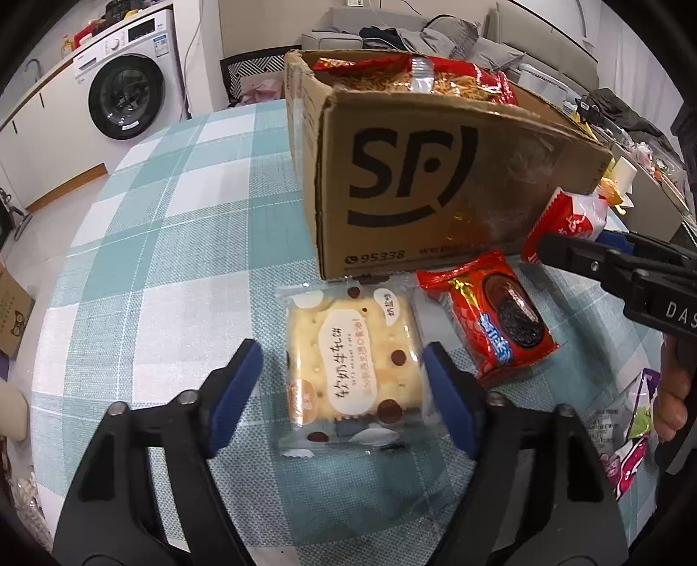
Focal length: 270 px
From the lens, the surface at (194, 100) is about 1171 mm away.
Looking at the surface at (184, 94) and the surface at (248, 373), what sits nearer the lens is the surface at (248, 373).
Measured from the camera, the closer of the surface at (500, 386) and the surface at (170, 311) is the surface at (500, 386).
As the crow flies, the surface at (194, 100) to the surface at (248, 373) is 1732 mm.
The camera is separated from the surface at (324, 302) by 150 mm.
